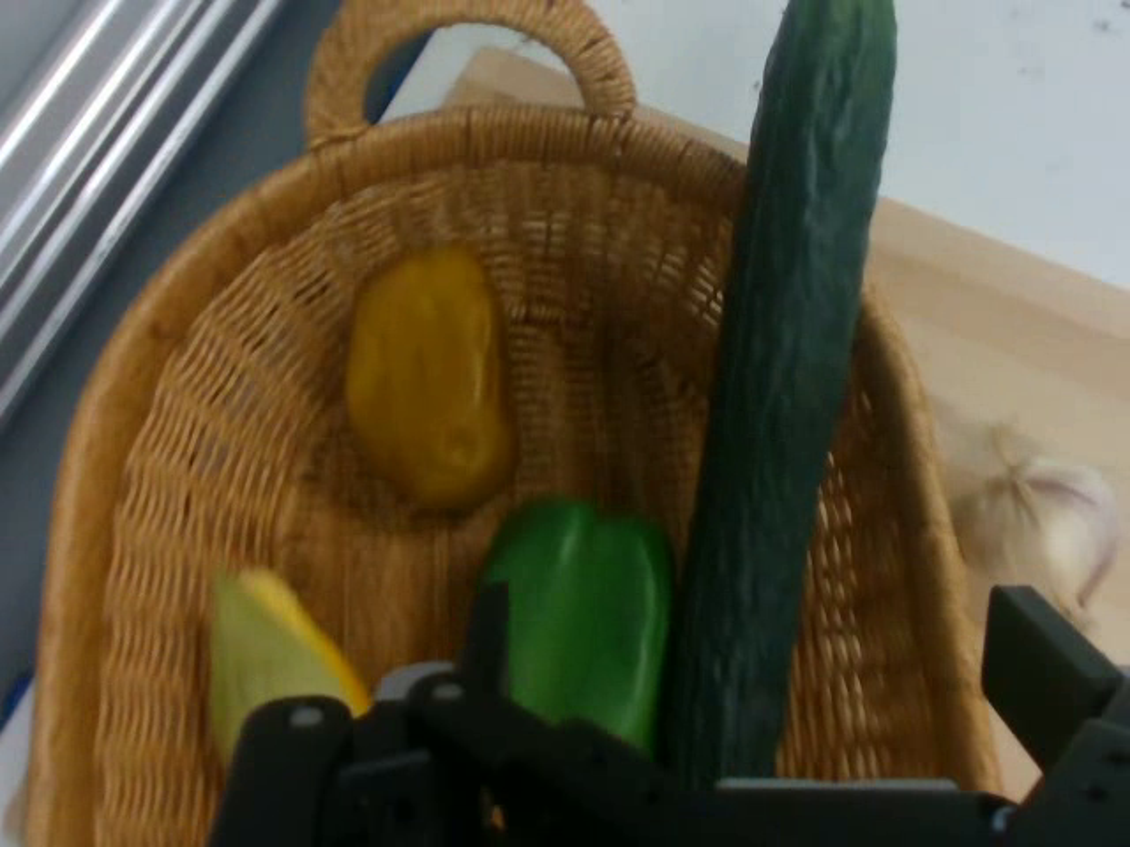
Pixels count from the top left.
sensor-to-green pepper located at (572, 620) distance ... 31.1 cm
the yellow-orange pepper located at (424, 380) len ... 8.8 cm
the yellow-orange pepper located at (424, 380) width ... 5.3 cm
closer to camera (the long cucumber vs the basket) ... the long cucumber
